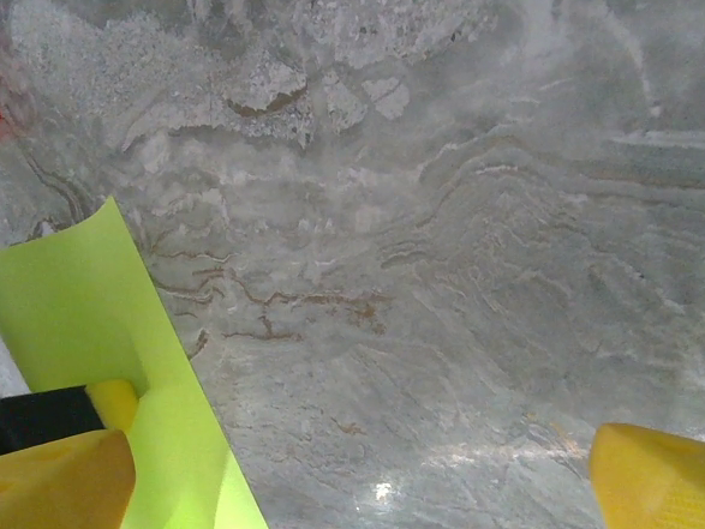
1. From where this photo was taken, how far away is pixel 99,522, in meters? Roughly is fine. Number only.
0.08
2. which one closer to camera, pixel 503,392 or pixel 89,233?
pixel 503,392
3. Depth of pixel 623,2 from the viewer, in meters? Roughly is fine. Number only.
0.11
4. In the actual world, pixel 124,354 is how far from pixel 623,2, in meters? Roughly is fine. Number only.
0.26
